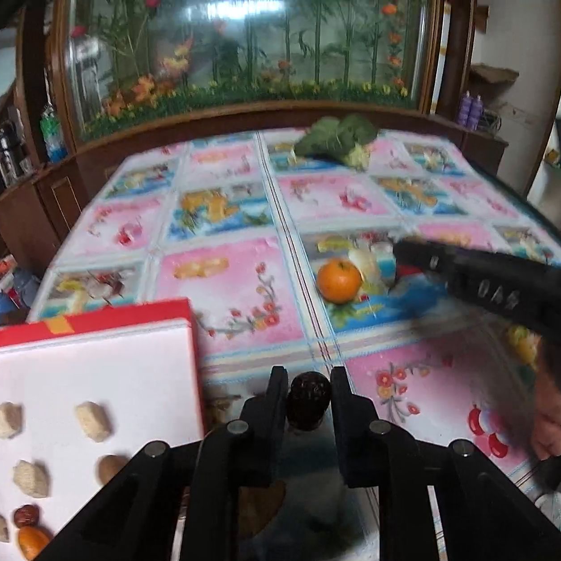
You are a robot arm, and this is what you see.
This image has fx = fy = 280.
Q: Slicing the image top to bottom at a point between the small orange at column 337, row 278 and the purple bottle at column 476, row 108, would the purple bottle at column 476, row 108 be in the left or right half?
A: right
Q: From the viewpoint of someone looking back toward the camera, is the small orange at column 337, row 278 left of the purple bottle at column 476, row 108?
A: no
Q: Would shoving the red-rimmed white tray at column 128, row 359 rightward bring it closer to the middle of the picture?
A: yes
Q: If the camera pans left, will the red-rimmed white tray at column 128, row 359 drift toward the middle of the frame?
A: yes
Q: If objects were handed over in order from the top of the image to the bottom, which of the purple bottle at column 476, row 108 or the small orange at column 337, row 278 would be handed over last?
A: the small orange
